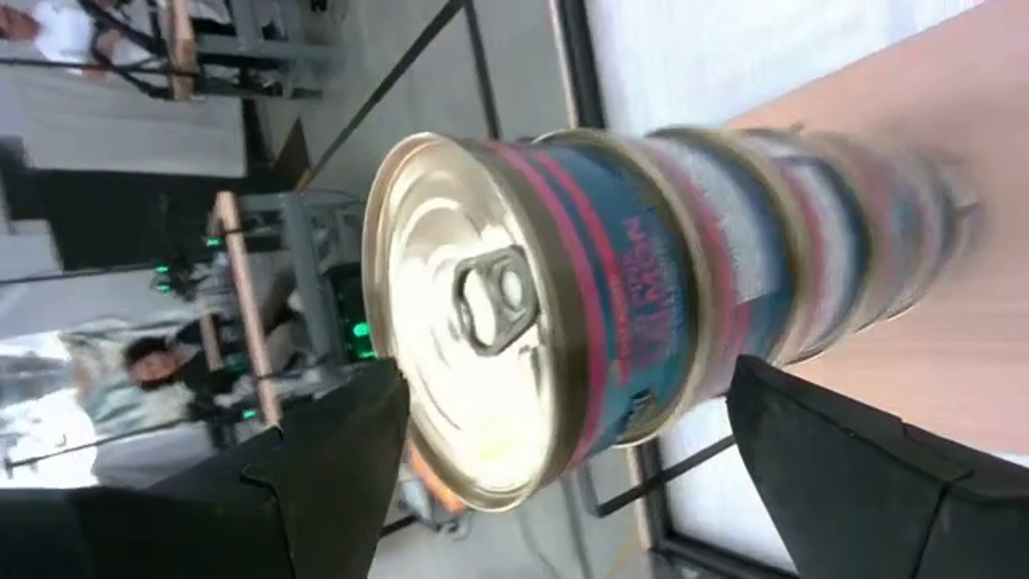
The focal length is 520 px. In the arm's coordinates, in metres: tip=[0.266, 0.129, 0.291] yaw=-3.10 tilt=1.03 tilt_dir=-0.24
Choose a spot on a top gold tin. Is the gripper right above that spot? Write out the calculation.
Top gold tin: pixel (515, 306)
Spot straight below the gripper: (567, 385)
Error right in the image ≈ 0.004 m
Error up in the image ≈ 0.018 m
Image right, in the arm's axes = (cos(yaw), sin(yaw)) = (cos(-3.10), sin(-3.10)) = (-0.999, -0.042)
Image up, in the arm's axes = (-sin(yaw), cos(yaw)) = (0.042, -0.999)
Move = error right * image right + error up * image up = 0.004 * (-0.999, -0.042) + 0.018 * (0.042, -0.999) = (-0.003, -0.018) m
Target = tip + move = (0.266, 0.129) + (-0.003, -0.018) = (0.263, 0.111) m
Length of the move = sqrt((-0.003)^2 + (-0.018)^2) = 0.018 m
Lined up (within 0.02 m)? 0.018 < 0.02, so yes
